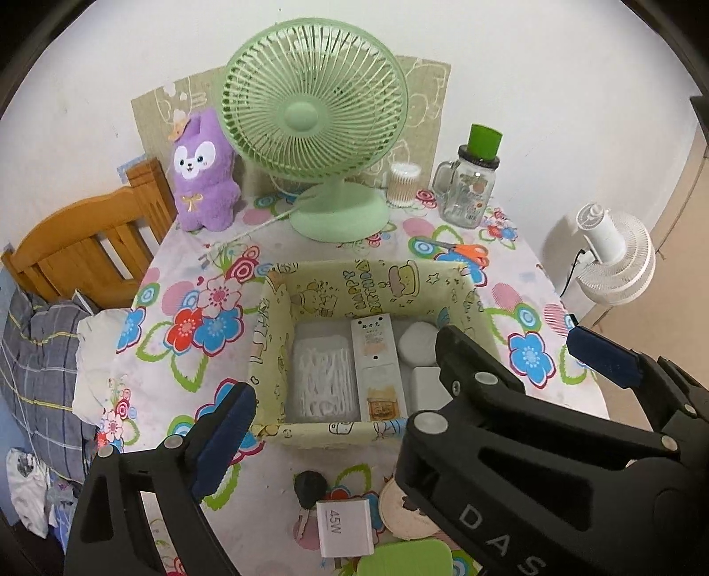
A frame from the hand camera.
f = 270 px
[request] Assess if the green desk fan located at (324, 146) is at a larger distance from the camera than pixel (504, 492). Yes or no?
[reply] Yes.
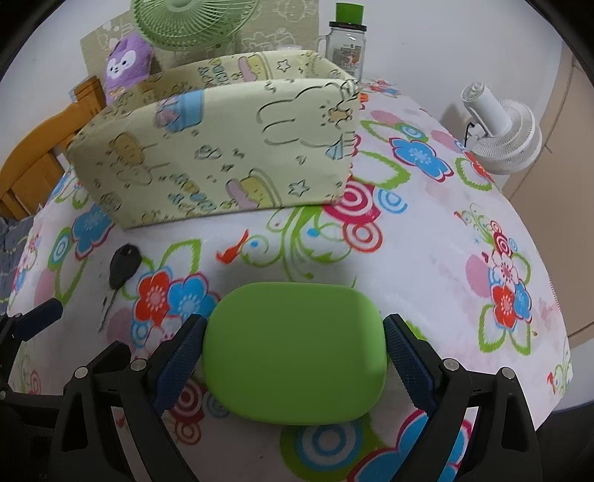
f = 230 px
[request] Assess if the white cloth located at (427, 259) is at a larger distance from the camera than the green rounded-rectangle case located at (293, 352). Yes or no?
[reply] Yes.
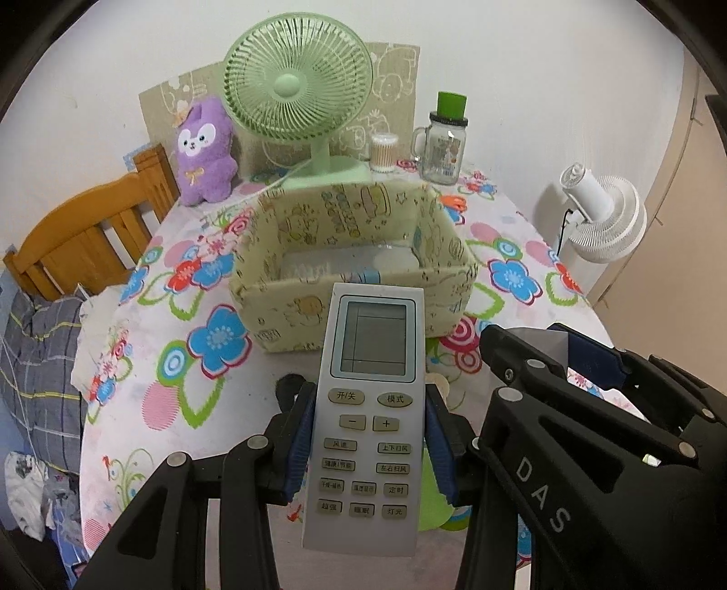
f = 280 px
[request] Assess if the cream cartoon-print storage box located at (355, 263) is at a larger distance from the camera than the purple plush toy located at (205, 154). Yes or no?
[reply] No.
